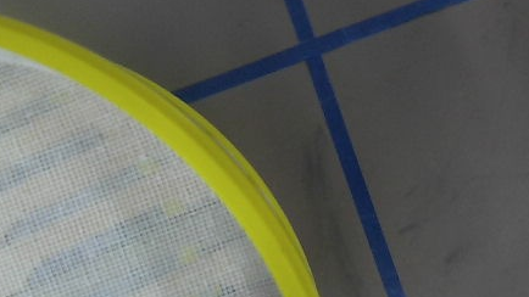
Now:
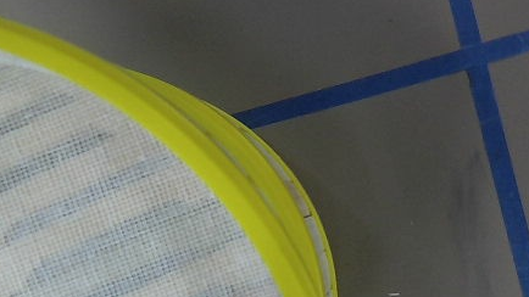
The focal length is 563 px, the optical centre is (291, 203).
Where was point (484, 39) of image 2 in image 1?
[316, 35]
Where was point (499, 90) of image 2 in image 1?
[332, 75]
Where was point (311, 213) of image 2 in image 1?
hidden
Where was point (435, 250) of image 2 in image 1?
[295, 208]
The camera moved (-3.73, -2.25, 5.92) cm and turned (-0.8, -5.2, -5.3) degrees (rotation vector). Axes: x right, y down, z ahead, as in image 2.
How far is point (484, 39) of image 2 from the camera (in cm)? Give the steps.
In image 1: (316, 35)
Lens distortion: small
With the camera's turn undone = (316, 35) rotated by (0.8, 5.2, 5.3) degrees = (384, 30)
Parallax in x = 384 - 484 = -100 px
Pixels from centre = 384 - 291 = 93 px
Depth = (focal length · move right - pixels from centre · move ahead) / parallax = (563 · (-3.73) - 93 · 5.92) / (-100) = (-2099.99 - 550.56) / (-100) = -2650.55 / (-100) = 26.5 cm
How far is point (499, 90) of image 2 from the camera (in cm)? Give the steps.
In image 1: (332, 75)
Lens distortion: small
With the camera's turn undone = (332, 75) rotated by (0.8, 5.2, 5.3) degrees = (396, 72)
Parallax in x = 396 - 499 = -103 px
Pixels from centre = 396 - 291 = 105 px
Depth = (focal length · move right - pixels from centre · move ahead) / parallax = (563 · (-3.73) - 105 · 5.92) / (-103) = (-2099.99 - 621.6) / (-103) = -2721.59 / (-103) = 26.4 cm
